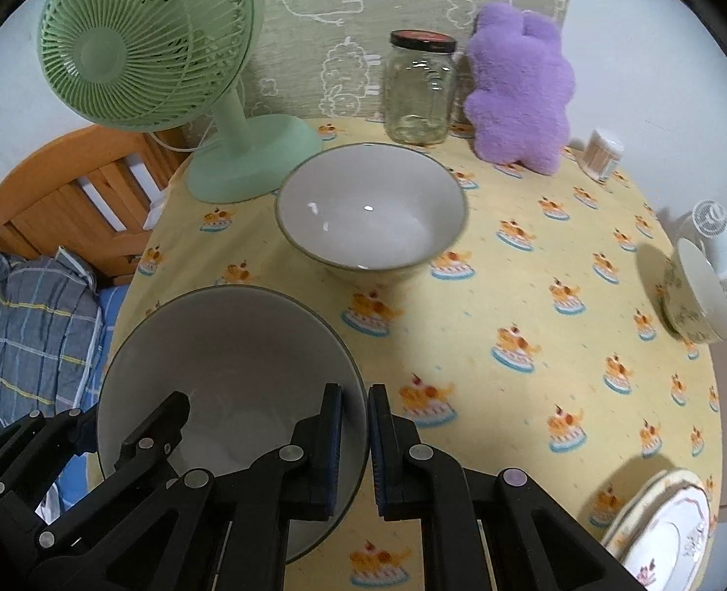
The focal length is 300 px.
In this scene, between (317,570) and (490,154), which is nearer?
(317,570)

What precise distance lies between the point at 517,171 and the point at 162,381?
0.40 meters

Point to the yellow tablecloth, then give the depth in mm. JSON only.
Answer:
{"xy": [504, 300], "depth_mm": 225}

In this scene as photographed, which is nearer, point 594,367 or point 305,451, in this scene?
point 305,451

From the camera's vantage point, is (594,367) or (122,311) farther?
(122,311)

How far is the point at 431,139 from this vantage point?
1.056 ft

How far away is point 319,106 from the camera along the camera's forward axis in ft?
1.20

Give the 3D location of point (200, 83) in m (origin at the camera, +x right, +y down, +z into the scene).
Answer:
(-0.115, -0.157, 0.157)

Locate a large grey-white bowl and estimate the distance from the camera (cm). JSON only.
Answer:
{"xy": [226, 353], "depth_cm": 13.9}

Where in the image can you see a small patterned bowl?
[691,294]

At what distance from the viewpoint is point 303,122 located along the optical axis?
1.083 feet

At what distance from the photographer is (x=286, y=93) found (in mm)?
341

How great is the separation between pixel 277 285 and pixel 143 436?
15.8 centimetres

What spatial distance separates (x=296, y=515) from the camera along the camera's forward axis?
0.06 m

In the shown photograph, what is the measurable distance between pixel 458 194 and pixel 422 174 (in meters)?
0.04

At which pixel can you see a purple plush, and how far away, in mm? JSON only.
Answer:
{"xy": [522, 86], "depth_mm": 236}

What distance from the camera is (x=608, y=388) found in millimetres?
184

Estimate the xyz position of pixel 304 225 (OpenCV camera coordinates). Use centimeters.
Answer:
(-4.0, -4.8, 20.0)

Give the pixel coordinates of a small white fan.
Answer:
[715,240]

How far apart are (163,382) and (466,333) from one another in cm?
19.9

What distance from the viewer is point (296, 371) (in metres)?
0.13

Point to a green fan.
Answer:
[141, 53]

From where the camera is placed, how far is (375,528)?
0.15 metres
